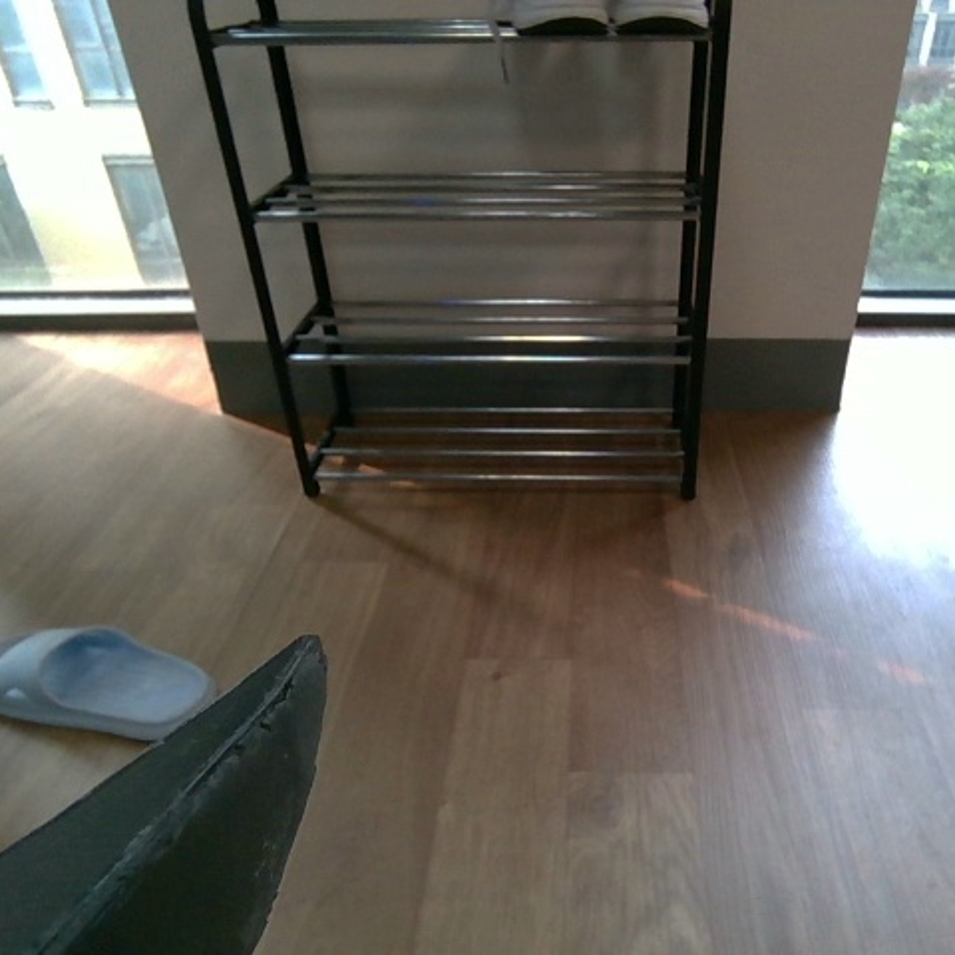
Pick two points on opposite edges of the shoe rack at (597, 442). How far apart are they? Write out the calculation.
Actual size ≈ 53.2 cm
Opposite edges: (245, 249), (713, 249)
Size in the image = 713 - 245 = 468 px
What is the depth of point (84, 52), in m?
1.274
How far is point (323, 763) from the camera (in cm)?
68.4
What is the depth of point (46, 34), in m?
1.263
